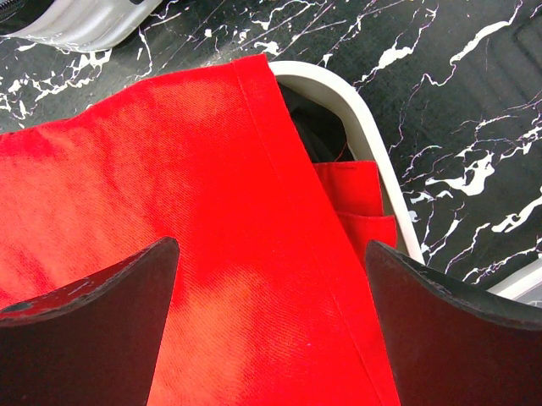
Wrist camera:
| gap fingertips the basin located at (360,127) (centimeters) | 10.8 |
